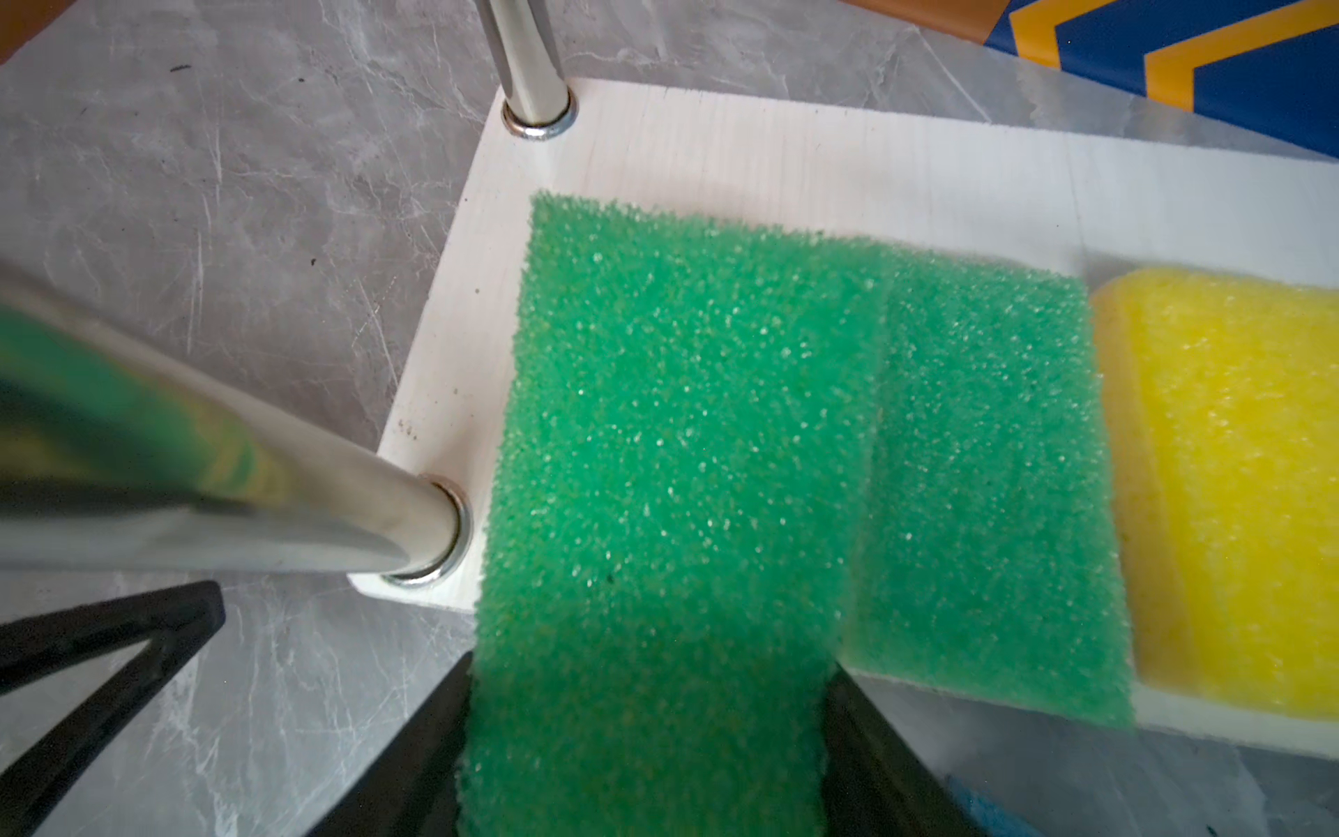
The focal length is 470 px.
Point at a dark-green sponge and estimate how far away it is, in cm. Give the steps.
Pixel: (987, 614)
Edge pixels: (984, 698), (1041, 272)
Size in the image = √((1041 − 984)² + (698 − 272)²) = 430 px
Real size ≈ 11.6 cm
Depth = focal length × real size ÷ size in the image = 470 × 11.6 ÷ 430 = 12.7 cm
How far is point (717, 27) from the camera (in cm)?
30.3
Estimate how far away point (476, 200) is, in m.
0.18
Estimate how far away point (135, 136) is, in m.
0.28
